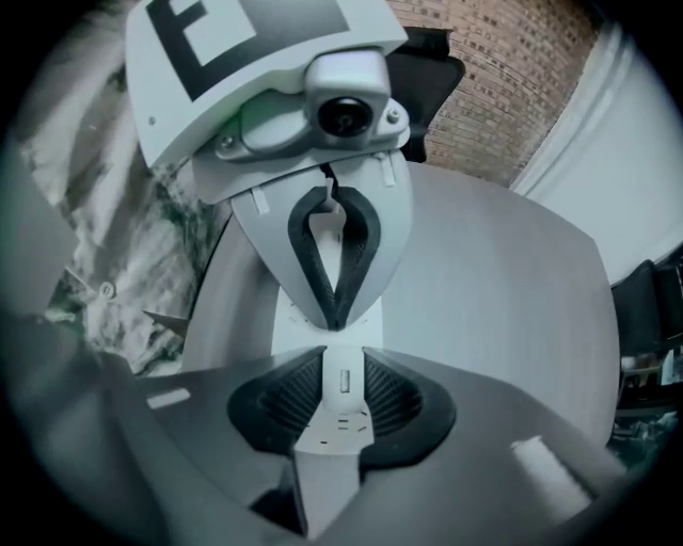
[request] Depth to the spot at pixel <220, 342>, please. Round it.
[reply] It's about 13 centimetres away.
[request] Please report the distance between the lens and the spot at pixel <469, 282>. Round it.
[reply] It's about 15 centimetres away.
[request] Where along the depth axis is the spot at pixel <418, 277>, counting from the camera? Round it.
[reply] Around 15 centimetres.
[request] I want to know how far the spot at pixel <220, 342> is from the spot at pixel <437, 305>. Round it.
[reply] Best guess: 22 centimetres.
